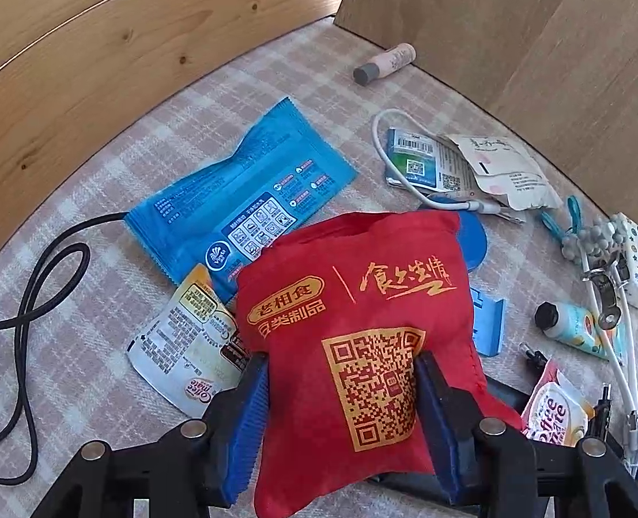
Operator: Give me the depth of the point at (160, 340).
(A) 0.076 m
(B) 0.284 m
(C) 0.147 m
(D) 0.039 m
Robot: (C)
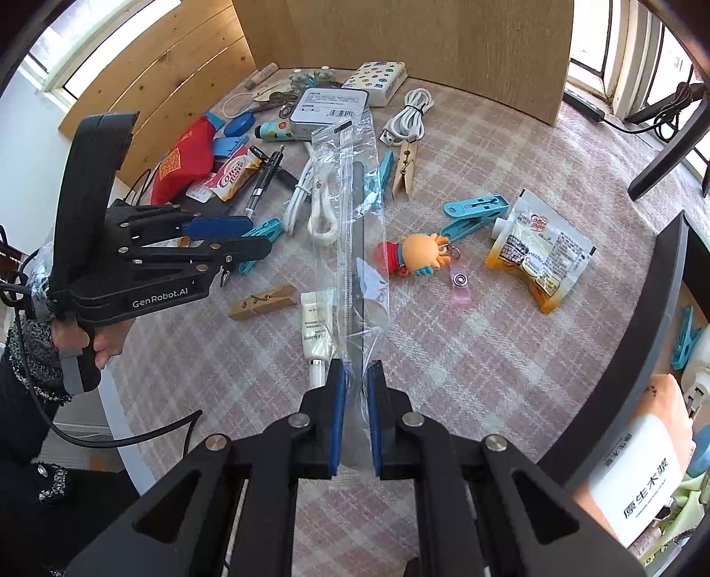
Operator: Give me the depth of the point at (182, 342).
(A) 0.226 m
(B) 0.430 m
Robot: (A)
